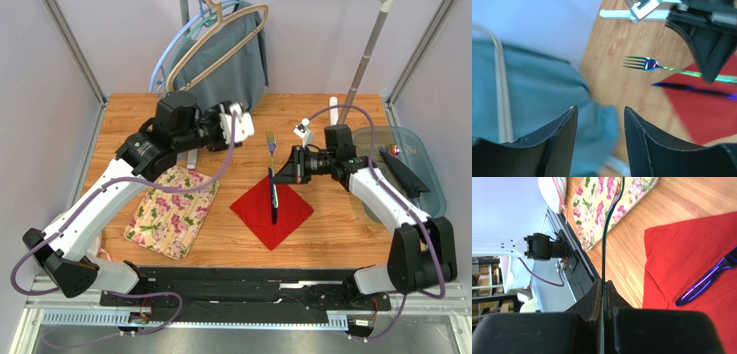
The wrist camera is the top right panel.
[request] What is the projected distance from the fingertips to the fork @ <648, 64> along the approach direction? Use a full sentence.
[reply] For the fingertips to be even with the fork @ <648, 64>, the arm must advance 14.0cm.
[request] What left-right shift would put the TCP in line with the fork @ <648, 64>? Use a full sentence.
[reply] Centering the tool tip on the fork @ <648, 64> calls for a sideways translation of 8.5cm right.
